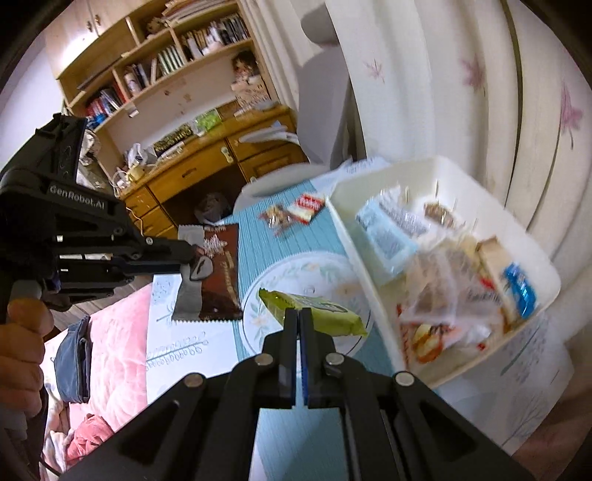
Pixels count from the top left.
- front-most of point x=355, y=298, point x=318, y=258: Point x=355, y=298.
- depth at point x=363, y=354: 25 cm.
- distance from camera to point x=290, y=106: 94 cm.
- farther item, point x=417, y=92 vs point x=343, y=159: Point x=343, y=159.
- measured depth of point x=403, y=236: 28 cm.
